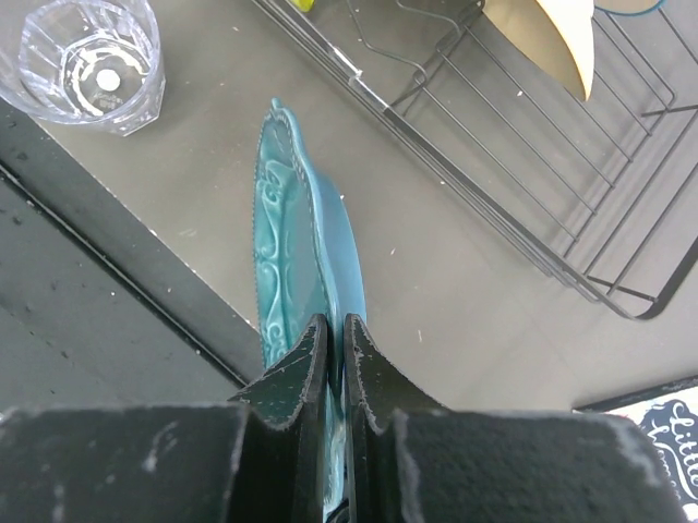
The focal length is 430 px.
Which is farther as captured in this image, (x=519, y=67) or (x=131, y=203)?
(x=519, y=67)

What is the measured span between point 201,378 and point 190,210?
0.127 m

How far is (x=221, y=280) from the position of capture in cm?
32.1

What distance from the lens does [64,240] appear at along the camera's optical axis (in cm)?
28.8

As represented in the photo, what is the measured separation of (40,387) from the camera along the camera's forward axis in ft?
0.951

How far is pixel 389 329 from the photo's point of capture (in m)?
0.363

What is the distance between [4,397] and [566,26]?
0.390m

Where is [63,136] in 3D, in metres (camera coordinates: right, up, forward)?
(-0.191, 0.086, 0.282)

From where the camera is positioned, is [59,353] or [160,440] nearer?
[160,440]

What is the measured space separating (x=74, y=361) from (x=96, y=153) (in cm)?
14.5

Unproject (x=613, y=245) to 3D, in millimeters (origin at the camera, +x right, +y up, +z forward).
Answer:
(259, 19, 415)

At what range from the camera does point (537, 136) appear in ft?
1.237

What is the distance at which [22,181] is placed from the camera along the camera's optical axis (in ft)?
0.957

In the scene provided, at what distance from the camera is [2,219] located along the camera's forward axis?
275mm

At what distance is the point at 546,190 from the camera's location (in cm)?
38.7

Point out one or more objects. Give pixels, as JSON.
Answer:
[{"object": "teal scalloped ceramic plate", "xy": [286, 241]}]

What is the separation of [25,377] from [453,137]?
1.192 ft

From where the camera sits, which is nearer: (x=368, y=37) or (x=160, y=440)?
(x=160, y=440)
